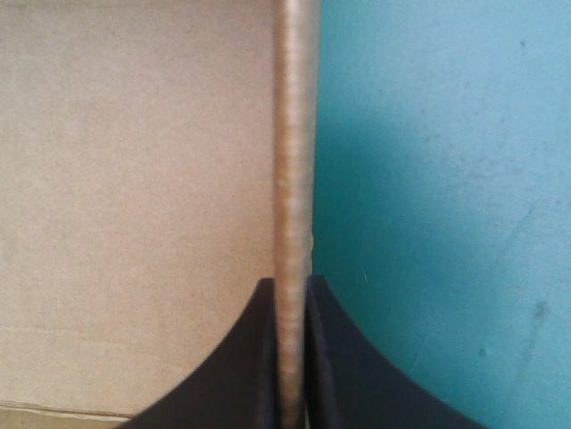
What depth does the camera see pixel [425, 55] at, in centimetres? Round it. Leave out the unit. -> 26
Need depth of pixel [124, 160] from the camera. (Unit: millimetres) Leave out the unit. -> 175
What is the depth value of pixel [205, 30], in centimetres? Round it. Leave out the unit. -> 16
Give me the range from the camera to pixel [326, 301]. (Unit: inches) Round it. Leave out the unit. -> 4
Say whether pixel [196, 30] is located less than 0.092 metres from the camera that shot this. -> no
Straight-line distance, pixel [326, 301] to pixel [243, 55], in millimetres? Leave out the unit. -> 99
